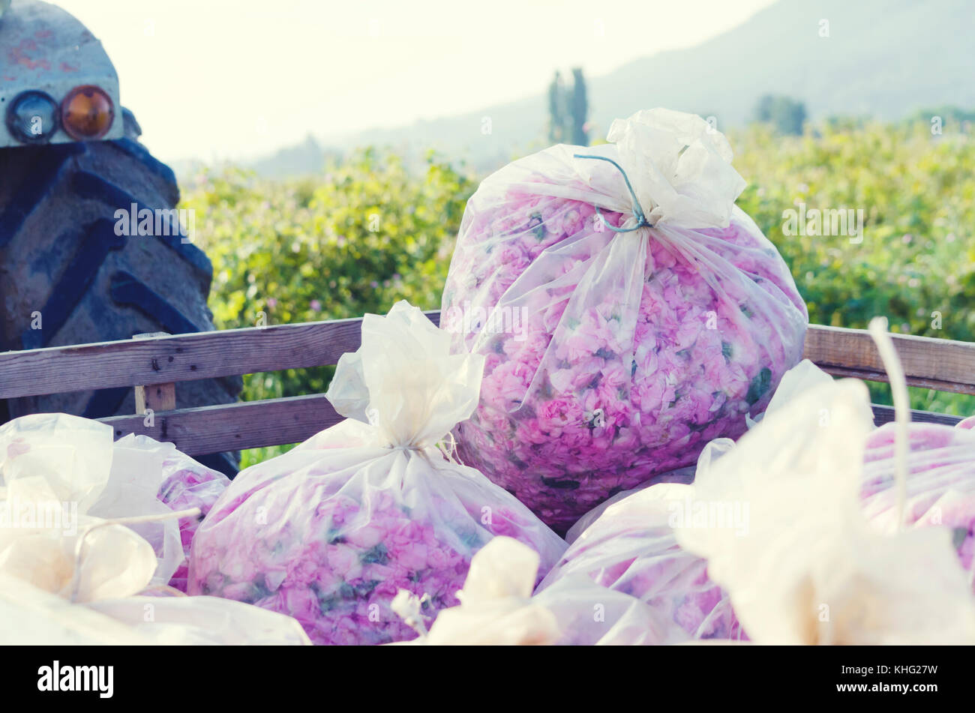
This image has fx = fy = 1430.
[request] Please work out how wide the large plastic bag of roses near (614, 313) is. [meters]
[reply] 0.65 meters
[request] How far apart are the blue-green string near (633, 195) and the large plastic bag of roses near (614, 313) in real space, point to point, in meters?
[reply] 0.23 meters
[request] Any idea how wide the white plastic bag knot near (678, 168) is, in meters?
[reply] 0.28 meters
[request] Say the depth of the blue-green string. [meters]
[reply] 2.66 meters
